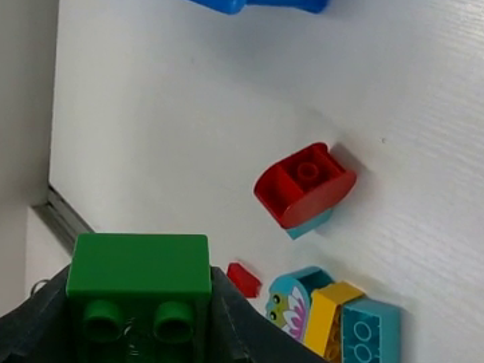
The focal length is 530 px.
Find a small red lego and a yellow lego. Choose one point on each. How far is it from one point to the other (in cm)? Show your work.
Small red lego: at (300, 186), depth ≈ 35.1 cm
Yellow lego: at (321, 339), depth ≈ 37.1 cm
Gap across the image ≈ 10.9 cm
Depth gap = 37.1 - 35.1 = 2.0 cm
Straight-line distance = √(gap across the image² + depth gap²) = √(10.9² + 2.0²) = 11.1 cm
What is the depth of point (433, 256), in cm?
32.5
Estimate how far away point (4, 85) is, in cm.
74.5
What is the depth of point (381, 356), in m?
0.344
